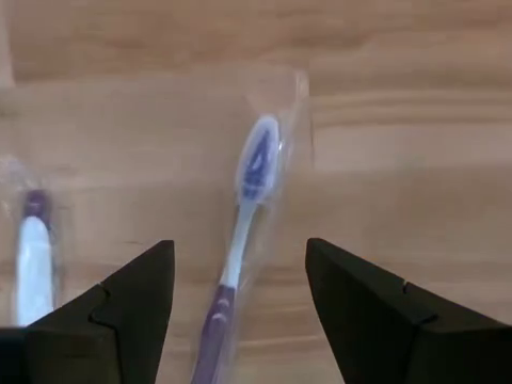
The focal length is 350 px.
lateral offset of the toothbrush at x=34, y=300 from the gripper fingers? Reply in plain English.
The lateral shift required before the jaws line up with the toothbrush at x=34, y=300 is 8.7 centimeters to the left.

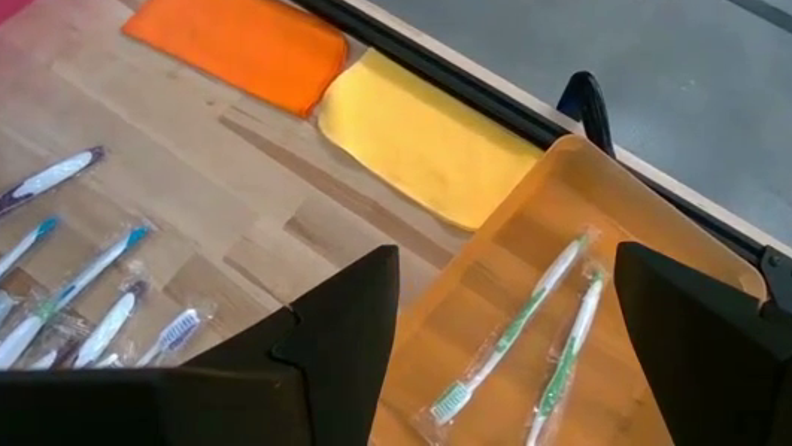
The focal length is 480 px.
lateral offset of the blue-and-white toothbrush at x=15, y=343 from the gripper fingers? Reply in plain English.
The lateral shift required before the jaws line up with the blue-and-white toothbrush at x=15, y=343 is 33.6 centimeters to the left.

